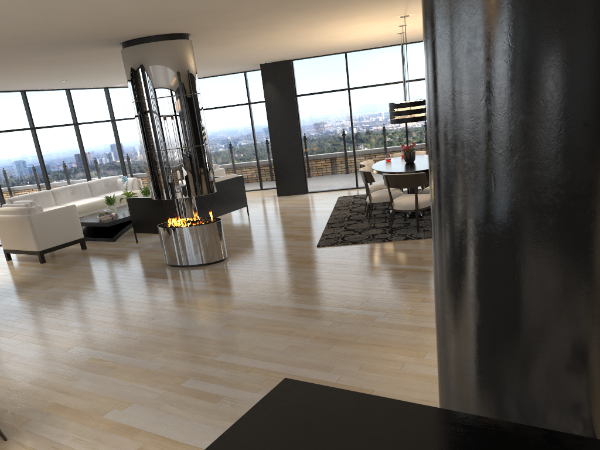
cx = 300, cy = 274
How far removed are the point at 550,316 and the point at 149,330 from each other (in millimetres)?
3624

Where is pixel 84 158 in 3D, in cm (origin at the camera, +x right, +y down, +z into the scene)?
(-463, -250, 1112)

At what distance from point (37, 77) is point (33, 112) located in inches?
85.2

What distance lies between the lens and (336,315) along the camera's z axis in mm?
4548

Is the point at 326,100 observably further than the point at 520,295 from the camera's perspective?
Yes

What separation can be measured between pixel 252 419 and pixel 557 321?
1.36 metres

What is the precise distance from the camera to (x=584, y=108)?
1.77 meters

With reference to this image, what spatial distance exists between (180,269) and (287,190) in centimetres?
517

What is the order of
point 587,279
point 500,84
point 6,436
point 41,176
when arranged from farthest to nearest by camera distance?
point 41,176, point 6,436, point 587,279, point 500,84

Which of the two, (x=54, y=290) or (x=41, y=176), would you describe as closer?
(x=54, y=290)

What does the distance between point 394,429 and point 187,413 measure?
243cm

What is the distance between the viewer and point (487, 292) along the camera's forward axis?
6.56 feet

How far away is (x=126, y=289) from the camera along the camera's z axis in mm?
6073

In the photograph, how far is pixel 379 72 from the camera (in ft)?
33.9

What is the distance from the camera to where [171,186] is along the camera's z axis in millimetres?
6334

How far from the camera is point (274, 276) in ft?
19.2

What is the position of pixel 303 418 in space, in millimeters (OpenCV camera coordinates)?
(8, 334, 1204)

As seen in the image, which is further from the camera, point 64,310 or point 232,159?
point 232,159

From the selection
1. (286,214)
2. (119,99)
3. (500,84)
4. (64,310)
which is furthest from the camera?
(119,99)

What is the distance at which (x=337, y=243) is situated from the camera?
687cm

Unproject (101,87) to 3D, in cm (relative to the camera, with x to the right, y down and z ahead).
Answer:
(-432, -407, 1124)

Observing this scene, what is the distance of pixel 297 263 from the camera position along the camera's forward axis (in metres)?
6.22

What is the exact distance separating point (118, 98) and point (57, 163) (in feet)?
7.34
